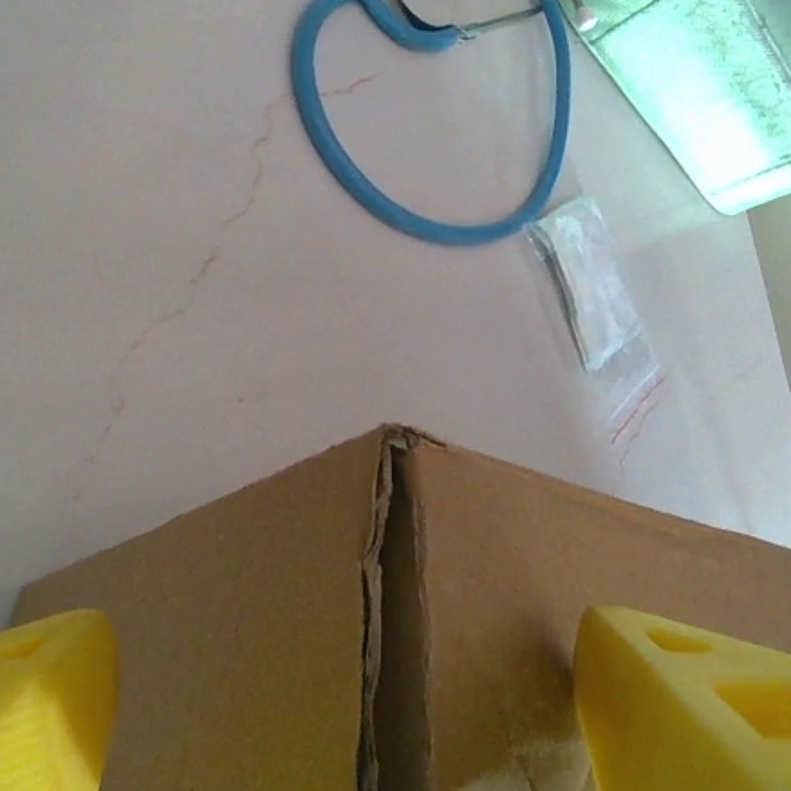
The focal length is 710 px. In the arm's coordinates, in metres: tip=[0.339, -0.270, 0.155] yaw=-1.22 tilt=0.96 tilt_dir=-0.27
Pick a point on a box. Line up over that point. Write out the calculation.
Box: pixel (345, 634)
Going straight down, the gripper lands at: (345, 646)
Gap right in the picture ~ -0.006 m
Gap up in the picture ~ 0.002 m
Picture right, in the arm's axes = (cos(yaw), sin(yaw)) = (cos(-1.22), sin(-1.22)) = (0.344, -0.939)
Picture up, in the arm's axes = (-sin(yaw), cos(yaw)) = (0.939, 0.344)
Move = gap right * picture right + gap up * picture up = -0.006 * (0.344, -0.939) + 0.002 * (0.939, 0.344) = (0.000, 0.006) m
Target = tip + move = (0.339, -0.270) + (0.000, 0.006) = (0.339, -0.264) m
Distance to move = sqrt(0.000**2 + 0.006**2) = 0.006 m
Lined up before the move (within 0.02 m)? 0.006 < 0.02, so yes
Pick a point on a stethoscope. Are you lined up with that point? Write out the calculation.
Stethoscope: pixel (407, 29)
Going straight down, the gripper lands at: (345, 646)
Gap right in the picture ~ 0.138 m
Gap up in the picture ~ 0.260 m
Picture right, in the arm's axes = (cos(yaw), sin(yaw)) = (cos(-1.22), sin(-1.22)) = (0.344, -0.939)
Picture up, in the arm's axes = (-sin(yaw), cos(yaw)) = (0.939, 0.344)
Move = gap right * picture right + gap up * picture up = 0.138 * (0.344, -0.939) + 0.260 * (0.939, 0.344) = (0.292, -0.040) m
Target = tip + move = (0.339, -0.270) + (0.292, -0.040) = (0.631, -0.310) m
Distance to move = sqrt(0.292**2 + (-0.040)**2) = 0.295 m
Lined up (within 0.02 m)? 0.295 >= 0.02, so no
